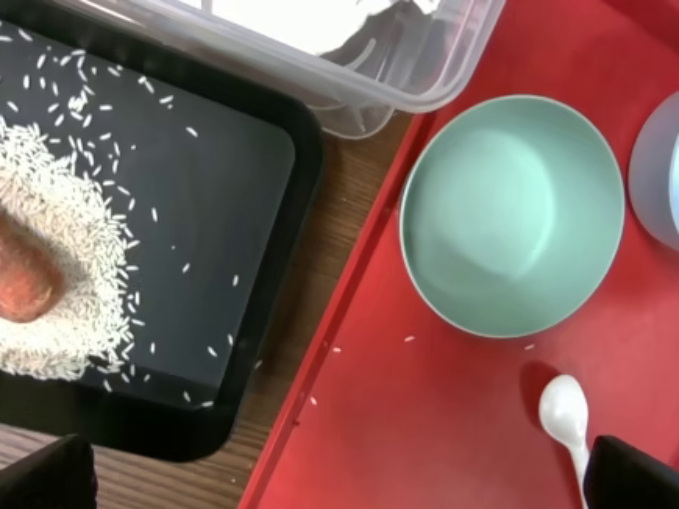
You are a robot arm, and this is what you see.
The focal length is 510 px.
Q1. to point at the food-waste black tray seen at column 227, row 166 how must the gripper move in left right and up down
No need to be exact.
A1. Left: 61 mm, up: 10 mm

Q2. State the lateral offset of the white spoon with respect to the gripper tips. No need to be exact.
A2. Right: 139 mm

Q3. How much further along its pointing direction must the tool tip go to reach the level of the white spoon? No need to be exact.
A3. 179 mm

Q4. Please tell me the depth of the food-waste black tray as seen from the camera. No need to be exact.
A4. 264 mm

